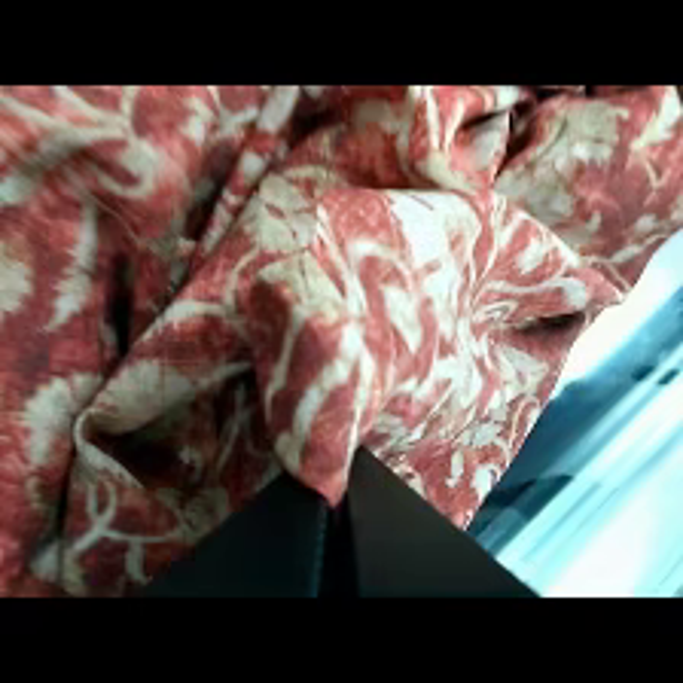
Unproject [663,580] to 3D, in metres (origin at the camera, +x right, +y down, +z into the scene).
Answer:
(0.267, 0.177, 0.568)

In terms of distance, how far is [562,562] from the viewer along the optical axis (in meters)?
0.494

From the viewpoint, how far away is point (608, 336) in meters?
0.494

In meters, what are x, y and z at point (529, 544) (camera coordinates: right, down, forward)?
(0.135, 0.123, 0.471)

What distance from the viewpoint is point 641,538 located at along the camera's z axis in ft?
1.791

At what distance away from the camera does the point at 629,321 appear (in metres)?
0.504

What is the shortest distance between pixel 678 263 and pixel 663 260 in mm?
18

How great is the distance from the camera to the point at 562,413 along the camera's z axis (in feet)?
1.565

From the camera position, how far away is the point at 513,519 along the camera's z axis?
18.15 inches

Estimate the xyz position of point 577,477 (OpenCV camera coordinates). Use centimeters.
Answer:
(17.5, 8.4, 49.4)

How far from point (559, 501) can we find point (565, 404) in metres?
0.066

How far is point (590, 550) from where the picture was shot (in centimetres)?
51.1

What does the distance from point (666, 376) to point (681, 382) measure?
0.021 meters

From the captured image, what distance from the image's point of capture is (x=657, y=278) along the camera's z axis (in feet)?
1.690

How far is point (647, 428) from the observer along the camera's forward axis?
53.3 cm
